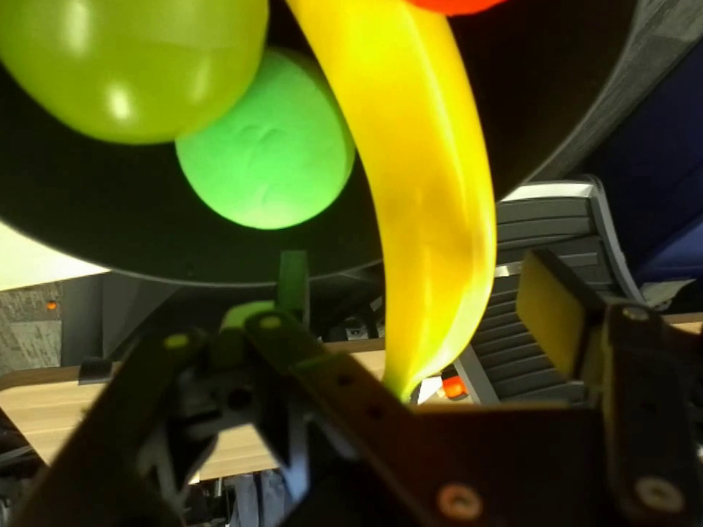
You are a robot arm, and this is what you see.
What's farther from the viewpoint: the point at column 94, row 456 or the point at column 507, row 157? The point at column 507, row 157.
From where this photo was taken, how far away is the point at column 644, row 241? 1625 mm.
Of the two, the point at column 670, row 53 and the point at column 541, row 257, which one is farther back? The point at column 670, row 53.
please estimate depth for the point at column 457, row 383 1213 mm.
what is distance between the point at column 541, row 257 and the point at column 644, row 241 1678 mm.
From where this photo was taken, how far away is the point at column 118, row 65? 114 mm.
If I drew a straight line from the point at column 457, row 383 to the point at column 118, row 65, how long would it be? 1178 mm.
